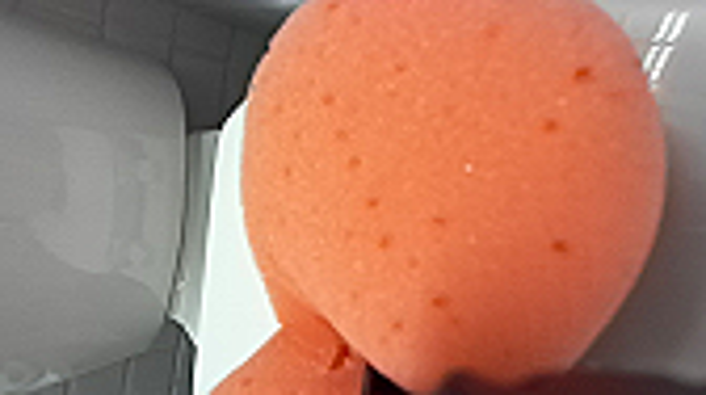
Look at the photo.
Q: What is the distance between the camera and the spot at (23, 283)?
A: Approximately 0.303 m.
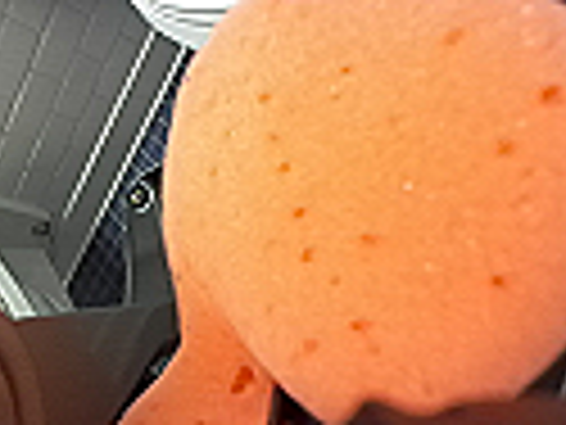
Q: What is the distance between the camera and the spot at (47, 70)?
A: Approximately 0.993 m.
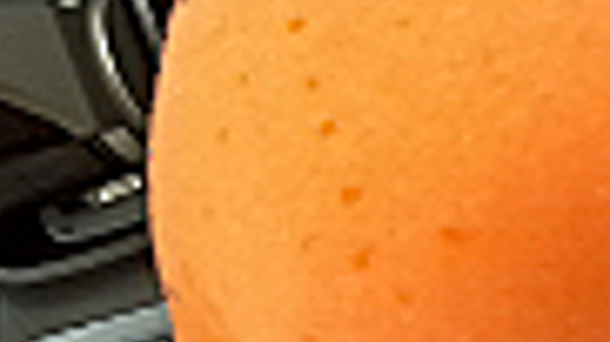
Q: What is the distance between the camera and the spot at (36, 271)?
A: Approximately 0.426 m.
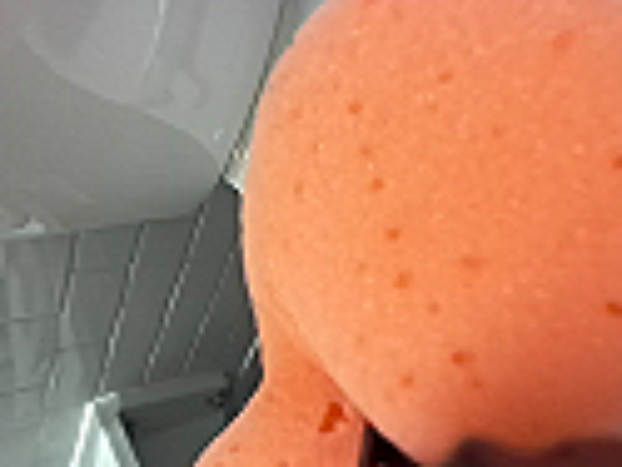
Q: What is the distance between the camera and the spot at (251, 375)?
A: Approximately 1.019 m.
